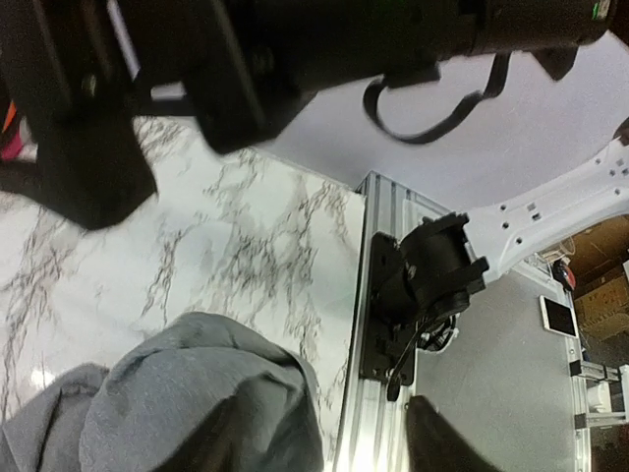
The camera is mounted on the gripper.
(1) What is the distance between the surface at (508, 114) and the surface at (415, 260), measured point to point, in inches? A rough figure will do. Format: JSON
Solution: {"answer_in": 11}
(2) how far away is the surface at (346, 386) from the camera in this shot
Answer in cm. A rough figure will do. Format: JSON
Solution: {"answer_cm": 32}
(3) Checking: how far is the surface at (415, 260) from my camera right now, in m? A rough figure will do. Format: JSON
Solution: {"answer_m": 0.29}
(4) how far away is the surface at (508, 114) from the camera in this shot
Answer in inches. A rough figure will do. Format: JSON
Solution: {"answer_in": 16}
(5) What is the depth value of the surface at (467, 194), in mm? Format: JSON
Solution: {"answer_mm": 530}
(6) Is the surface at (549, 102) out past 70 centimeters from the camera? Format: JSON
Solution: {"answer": false}
